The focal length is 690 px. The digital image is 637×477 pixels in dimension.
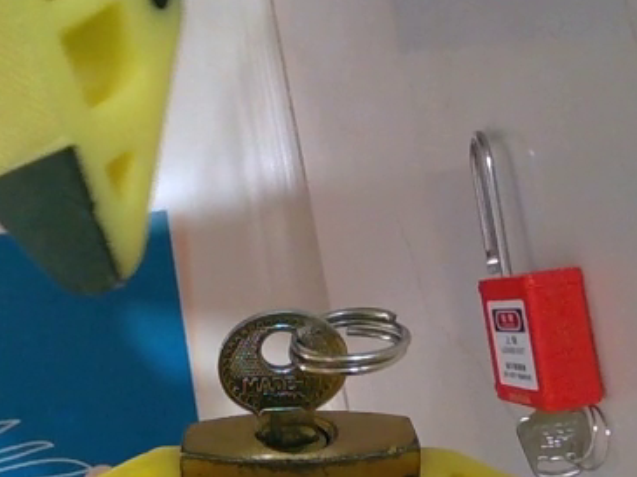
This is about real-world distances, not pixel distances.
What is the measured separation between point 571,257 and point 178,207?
0.44 meters

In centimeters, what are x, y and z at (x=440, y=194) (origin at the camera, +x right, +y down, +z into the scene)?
(5.9, -2.1, 33.4)

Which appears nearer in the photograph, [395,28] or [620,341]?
[620,341]

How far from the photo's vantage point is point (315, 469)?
0.08 meters

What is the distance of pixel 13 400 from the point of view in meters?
0.57

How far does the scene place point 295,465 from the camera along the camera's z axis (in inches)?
3.15

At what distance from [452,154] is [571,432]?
131 millimetres

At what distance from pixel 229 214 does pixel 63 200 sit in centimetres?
54.6

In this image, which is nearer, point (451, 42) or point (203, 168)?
point (451, 42)

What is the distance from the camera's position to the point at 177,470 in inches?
3.32

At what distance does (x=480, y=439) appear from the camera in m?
0.33

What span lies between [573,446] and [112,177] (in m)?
0.21

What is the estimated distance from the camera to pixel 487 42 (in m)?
0.27

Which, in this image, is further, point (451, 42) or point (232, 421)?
point (451, 42)

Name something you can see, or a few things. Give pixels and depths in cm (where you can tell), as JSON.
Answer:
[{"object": "white label", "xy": [517, 345], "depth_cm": 23.8}, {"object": "key", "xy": [278, 362], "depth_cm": 9.2}, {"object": "silver ring", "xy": [365, 329]}]

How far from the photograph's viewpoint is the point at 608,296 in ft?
0.71

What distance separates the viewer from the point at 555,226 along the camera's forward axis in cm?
24.1

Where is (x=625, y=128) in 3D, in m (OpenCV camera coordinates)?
(0.087, -0.031, 0.198)
